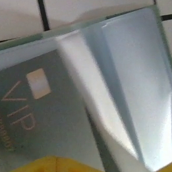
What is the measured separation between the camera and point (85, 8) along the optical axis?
0.454 feet

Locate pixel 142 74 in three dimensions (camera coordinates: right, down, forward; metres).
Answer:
(0.031, -0.006, 0.152)

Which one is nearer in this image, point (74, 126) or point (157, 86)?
point (74, 126)

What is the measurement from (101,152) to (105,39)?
55 millimetres

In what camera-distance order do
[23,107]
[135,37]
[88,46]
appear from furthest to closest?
[135,37], [88,46], [23,107]

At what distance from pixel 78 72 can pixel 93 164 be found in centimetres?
4.4

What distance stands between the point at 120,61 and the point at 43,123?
0.057 m

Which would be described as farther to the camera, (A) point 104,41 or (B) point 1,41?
(A) point 104,41

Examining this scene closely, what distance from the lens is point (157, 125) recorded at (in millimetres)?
159

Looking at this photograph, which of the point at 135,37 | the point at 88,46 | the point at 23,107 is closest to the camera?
the point at 23,107

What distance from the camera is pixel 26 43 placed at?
101 mm

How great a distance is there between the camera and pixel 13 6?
10.8 cm

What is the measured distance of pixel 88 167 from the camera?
0.277ft

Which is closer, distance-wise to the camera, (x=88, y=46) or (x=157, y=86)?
(x=88, y=46)

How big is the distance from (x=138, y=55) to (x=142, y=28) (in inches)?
0.68

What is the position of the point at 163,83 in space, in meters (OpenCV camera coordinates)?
(0.046, -0.002, 0.166)

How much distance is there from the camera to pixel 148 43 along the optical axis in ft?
0.516

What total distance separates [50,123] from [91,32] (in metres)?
0.048

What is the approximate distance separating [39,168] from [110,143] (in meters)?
0.056

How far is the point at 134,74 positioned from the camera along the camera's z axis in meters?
0.146

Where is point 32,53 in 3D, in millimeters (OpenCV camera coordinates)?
(-21, -13, 102)

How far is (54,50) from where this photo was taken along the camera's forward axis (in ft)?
0.359

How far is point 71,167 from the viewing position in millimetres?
84
